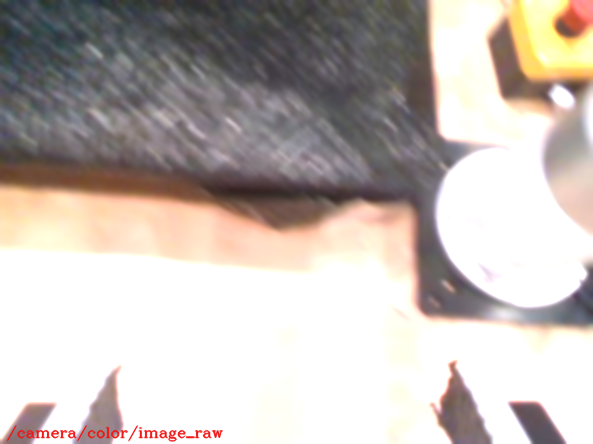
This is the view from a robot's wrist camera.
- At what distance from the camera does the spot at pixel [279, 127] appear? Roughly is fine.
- 13 in
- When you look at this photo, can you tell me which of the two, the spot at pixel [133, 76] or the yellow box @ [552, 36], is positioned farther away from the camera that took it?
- the yellow box @ [552, 36]
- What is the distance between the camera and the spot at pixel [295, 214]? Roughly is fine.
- 16 in
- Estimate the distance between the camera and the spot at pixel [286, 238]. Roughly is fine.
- 16 in
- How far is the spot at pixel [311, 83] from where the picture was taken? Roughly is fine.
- 13 in
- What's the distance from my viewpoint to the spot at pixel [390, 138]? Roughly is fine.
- 13 in
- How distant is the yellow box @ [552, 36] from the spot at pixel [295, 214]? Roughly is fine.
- 10 in
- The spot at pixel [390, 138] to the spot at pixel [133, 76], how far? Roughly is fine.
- 6 in
